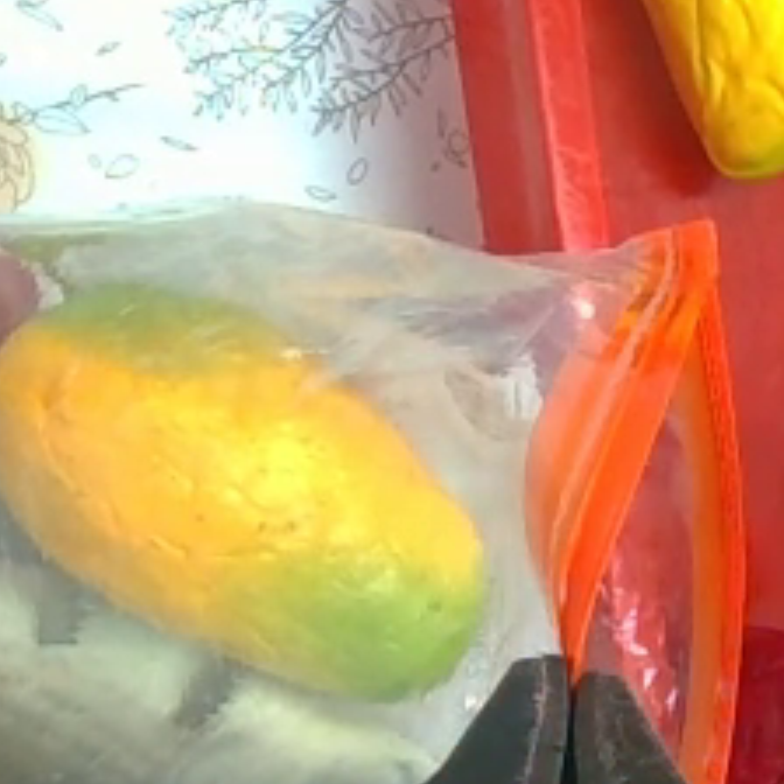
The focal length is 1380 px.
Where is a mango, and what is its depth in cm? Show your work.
Location: (169, 449)
Opposite edges: (9, 341), (466, 646)
Size in the image = sqrt((466 - 9)^2 + (646 - 341)^2) = 549 px
Actual size ≈ 10.7 cm
Depth = focal length * actual size / size in the image = 1380 * 10.7 / 549 = 26.9 cm
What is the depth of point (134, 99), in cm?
32.8
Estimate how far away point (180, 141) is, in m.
0.333
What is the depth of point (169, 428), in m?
0.251
